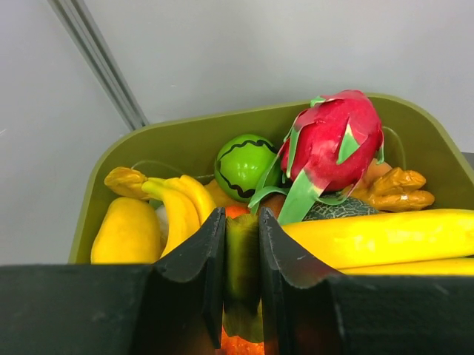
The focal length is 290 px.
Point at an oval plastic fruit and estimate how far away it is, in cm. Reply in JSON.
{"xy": [247, 155], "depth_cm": 32.1}
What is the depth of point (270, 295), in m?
0.076
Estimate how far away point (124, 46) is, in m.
0.451
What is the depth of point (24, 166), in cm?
37.7
